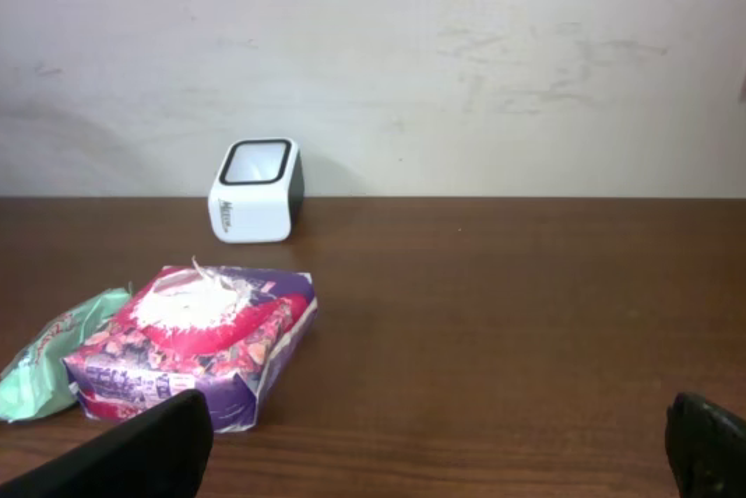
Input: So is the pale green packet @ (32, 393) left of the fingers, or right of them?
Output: left
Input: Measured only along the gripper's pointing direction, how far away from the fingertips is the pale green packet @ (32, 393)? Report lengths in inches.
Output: 5.7 inches
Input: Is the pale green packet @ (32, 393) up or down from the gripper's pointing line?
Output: down
